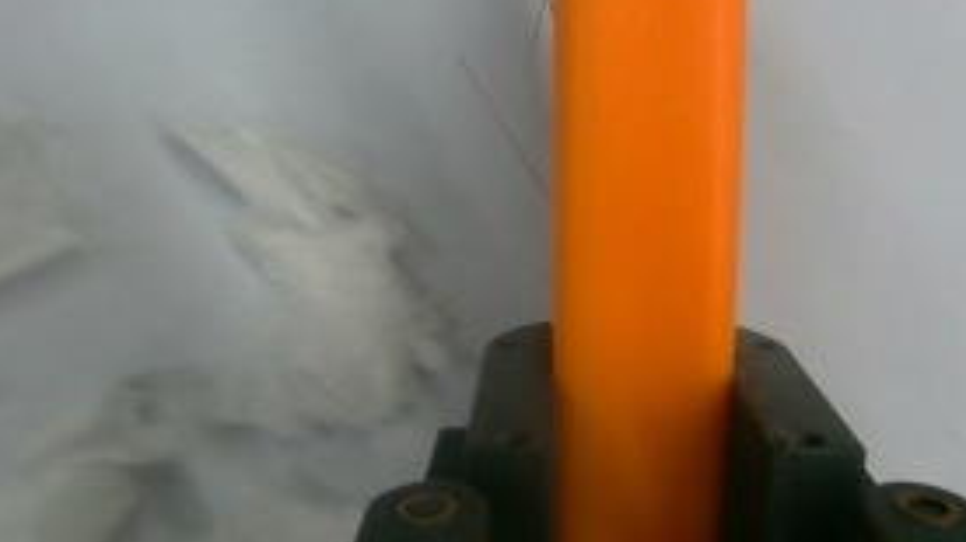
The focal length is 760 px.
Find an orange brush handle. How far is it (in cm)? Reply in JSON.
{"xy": [649, 50], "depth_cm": 8.2}
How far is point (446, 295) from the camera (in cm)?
16.1
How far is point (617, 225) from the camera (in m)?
0.085
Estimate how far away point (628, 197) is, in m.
0.085
